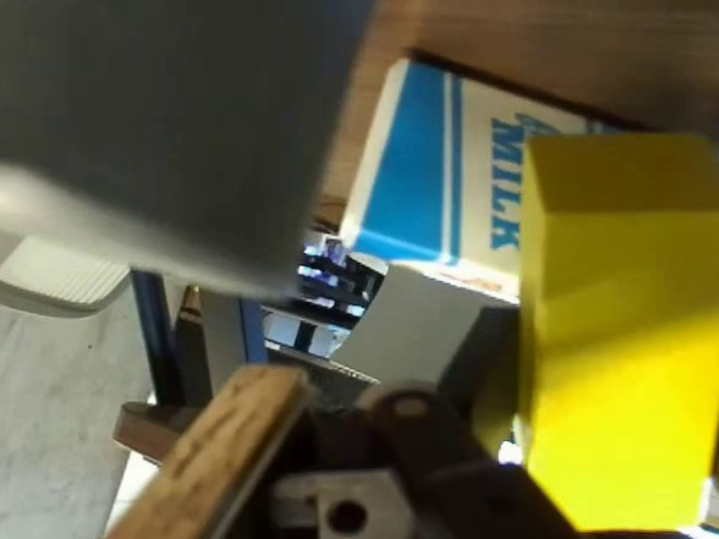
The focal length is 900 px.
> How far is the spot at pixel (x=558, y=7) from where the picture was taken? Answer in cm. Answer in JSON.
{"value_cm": 14.8}
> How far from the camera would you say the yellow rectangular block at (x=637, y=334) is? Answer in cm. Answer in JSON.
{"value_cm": 13.6}
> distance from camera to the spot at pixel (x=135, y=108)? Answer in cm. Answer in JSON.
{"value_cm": 6.1}
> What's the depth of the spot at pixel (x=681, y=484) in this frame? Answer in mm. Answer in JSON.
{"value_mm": 146}
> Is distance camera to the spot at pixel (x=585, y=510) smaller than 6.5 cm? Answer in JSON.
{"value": false}
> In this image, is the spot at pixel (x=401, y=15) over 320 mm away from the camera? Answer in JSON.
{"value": false}
